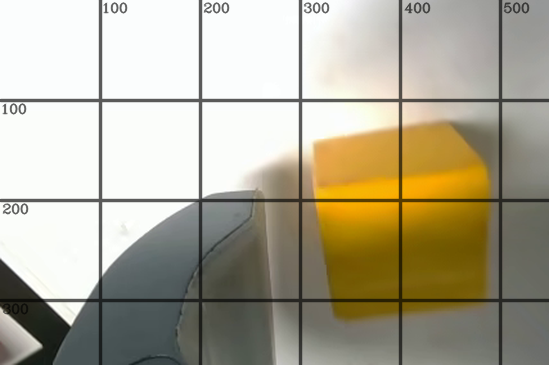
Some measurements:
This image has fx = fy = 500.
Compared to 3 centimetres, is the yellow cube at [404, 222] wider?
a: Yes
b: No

a

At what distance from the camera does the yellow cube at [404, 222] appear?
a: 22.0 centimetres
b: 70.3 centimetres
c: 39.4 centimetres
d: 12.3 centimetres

d

